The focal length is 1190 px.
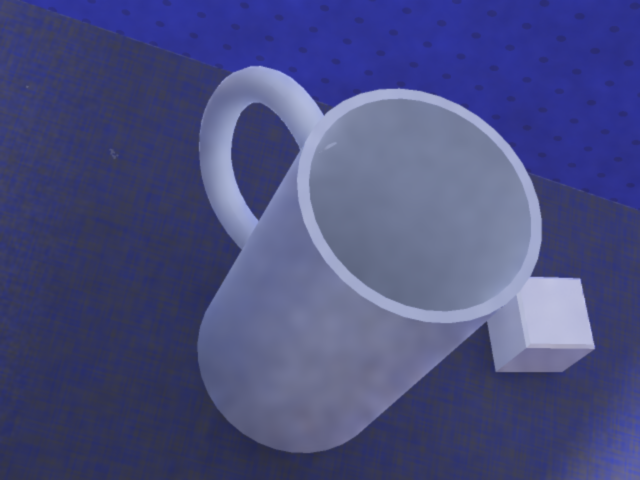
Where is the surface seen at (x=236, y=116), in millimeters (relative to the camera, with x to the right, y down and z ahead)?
(-24, -36, 347)

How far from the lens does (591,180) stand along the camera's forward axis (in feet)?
3.442

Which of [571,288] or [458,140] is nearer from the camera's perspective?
[458,140]

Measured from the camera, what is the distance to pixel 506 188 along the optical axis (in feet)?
1.036

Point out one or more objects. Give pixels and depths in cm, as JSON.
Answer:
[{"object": "mug", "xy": [390, 226], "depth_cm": 36.5}]

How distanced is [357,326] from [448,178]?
63mm

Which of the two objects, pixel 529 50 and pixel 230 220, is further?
pixel 529 50

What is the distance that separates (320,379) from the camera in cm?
32.3

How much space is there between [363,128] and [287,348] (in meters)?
0.062

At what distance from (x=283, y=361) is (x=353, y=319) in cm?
4.2

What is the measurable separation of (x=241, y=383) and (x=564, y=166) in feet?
2.404

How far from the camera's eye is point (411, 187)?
345 millimetres

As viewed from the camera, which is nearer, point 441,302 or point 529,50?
point 441,302

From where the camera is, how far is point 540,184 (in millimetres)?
455

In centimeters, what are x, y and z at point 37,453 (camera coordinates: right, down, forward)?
(-8.3, 6.3, 35.3)

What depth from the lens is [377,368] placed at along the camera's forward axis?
0.310 metres

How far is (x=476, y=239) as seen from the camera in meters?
0.334

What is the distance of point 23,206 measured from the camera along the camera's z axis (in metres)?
0.386
